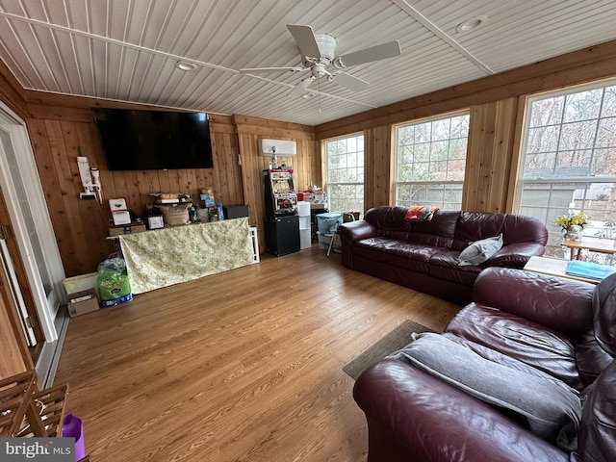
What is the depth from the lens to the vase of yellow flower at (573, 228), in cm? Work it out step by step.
Opposite edges: (554, 222), (588, 222)
Actual size across the line of sight ≈ 33.7 cm
Size in pixels = 588 - 554 = 34 px
Focal length ≈ 240 px
Distance = focal length * actual size / size in pixels = 240 * 33.7 / 34 = 237.9 cm
